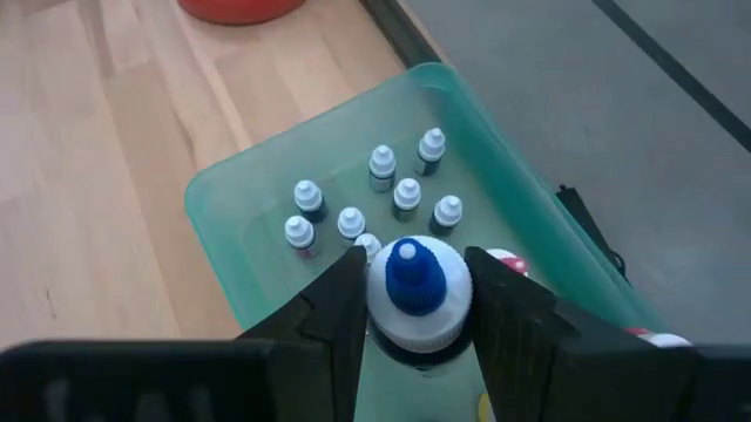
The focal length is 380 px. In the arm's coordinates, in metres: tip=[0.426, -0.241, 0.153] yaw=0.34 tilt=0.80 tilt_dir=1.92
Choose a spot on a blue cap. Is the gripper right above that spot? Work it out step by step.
Blue cap: pixel (410, 276)
Going straight down, the gripper lands at: (410, 275)
Offset right in the picture ≈ -0.003 m
Offset up in the picture ≈ -0.008 m
Picture right, in the arm's axes = (cos(yaw), sin(yaw)) = (cos(0.34), sin(0.34)) = (0.943, 0.333)
Picture up, in the arm's axes = (-sin(yaw), cos(yaw)) = (-0.333, 0.943)
Move = offset right × picture right + offset up × picture up = -0.003 × (0.943, 0.333) + (-0.008) × (-0.333, 0.943) = (0.000, -0.009) m
New position = tip + move = (0.426, -0.241) + (0.000, -0.009) = (0.426, -0.250) m
Length of the move = √(0.000² + (-0.009)²) = 0.009 m
Lined up (within 0.02 m)? 0.009 < 0.02, so yes
